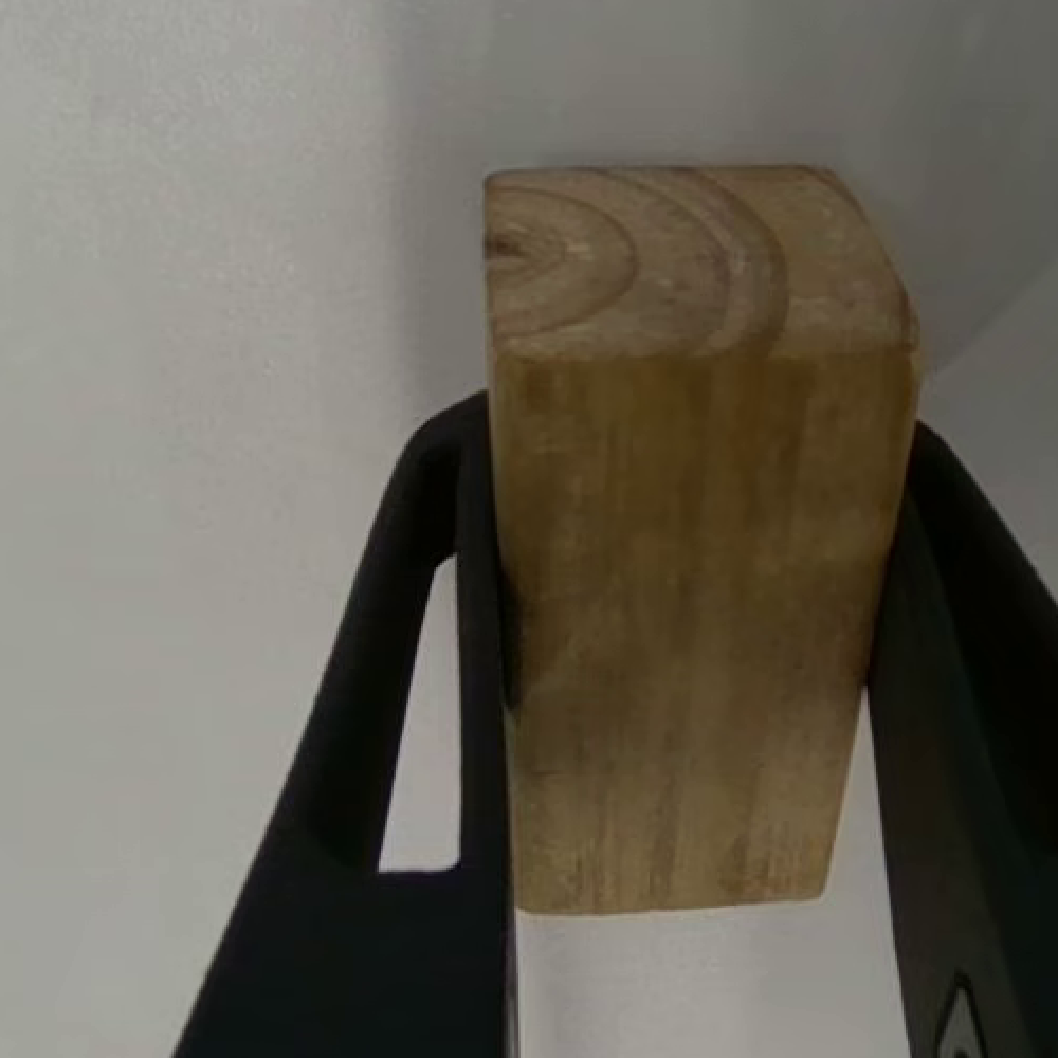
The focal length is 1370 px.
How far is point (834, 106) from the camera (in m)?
0.111
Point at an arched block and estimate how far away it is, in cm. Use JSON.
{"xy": [695, 570], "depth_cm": 9.1}
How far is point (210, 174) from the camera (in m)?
0.122
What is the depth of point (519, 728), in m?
0.098
